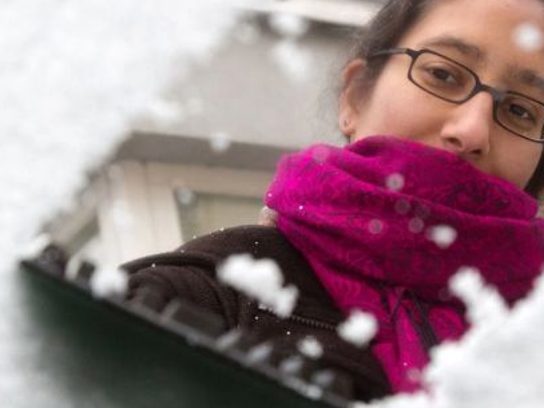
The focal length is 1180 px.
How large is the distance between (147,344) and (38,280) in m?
0.02

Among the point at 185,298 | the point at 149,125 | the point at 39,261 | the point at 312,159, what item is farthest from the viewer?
the point at 149,125

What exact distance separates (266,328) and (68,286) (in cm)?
27

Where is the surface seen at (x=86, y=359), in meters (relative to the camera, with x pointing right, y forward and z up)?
(-0.03, 0.22, -0.03)

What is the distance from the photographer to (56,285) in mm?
213

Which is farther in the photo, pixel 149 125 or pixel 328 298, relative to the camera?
pixel 149 125

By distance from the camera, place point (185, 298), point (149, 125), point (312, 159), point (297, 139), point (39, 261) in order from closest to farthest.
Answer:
1. point (39, 261)
2. point (185, 298)
3. point (312, 159)
4. point (149, 125)
5. point (297, 139)

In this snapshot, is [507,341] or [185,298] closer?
[507,341]

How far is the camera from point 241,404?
0.22m

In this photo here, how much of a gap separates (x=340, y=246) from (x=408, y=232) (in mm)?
31

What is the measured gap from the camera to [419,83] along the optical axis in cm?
51

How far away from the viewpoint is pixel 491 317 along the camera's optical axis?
0.79ft

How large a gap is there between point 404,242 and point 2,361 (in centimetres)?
31

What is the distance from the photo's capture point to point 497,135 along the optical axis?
0.51 m

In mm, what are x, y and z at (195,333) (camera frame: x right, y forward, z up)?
(-13, 209, -23)

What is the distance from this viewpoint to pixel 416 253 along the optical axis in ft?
1.70

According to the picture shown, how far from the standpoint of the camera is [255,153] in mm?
1131

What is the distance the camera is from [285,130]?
1.13 meters

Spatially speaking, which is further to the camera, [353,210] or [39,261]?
[353,210]

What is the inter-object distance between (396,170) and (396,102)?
0.03 metres

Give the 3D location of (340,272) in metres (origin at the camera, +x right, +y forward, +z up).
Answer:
(0.03, 0.52, -0.03)

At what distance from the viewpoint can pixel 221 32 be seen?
27 centimetres

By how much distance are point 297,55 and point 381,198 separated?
602 mm
